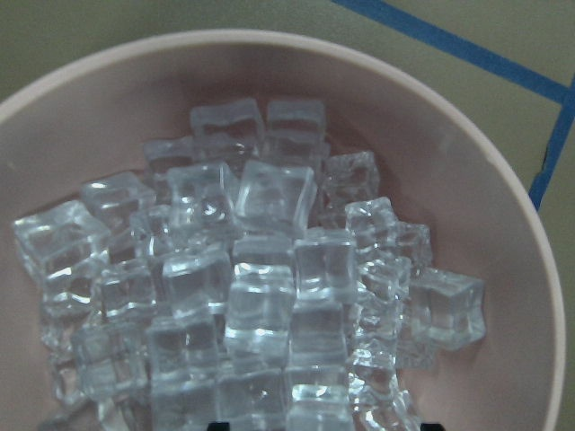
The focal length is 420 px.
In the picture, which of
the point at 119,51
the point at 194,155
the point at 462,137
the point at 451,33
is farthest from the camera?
the point at 451,33

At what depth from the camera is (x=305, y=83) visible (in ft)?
0.432

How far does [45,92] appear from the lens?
0.102 meters

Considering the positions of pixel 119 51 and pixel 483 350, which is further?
pixel 483 350

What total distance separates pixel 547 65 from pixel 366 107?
0.150m

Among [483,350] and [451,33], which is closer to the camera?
[483,350]

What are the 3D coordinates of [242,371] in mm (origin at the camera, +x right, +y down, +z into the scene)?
(-18, 60, 157)

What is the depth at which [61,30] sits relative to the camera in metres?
0.185

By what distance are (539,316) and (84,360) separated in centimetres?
16.5

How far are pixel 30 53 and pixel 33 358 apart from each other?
0.132 meters

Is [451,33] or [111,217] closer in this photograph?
[111,217]

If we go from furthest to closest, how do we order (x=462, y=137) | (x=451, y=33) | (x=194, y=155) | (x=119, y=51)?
1. (x=451, y=33)
2. (x=194, y=155)
3. (x=462, y=137)
4. (x=119, y=51)

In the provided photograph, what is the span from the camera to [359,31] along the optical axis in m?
0.205

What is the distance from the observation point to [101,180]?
15.7cm

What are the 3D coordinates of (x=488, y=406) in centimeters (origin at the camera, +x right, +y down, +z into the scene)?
(7.5, 7.3, 15.6)

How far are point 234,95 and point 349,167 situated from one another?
0.171 feet

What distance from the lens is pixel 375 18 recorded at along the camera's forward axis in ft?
0.675

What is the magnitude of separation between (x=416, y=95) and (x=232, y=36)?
5.4cm

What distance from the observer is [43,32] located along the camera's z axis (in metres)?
0.185

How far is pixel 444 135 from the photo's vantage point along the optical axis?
0.421 feet

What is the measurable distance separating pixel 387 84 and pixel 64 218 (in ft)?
0.392

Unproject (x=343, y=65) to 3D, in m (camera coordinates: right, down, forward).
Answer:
(0.015, -0.042, 0.117)

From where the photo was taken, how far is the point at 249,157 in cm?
14.8
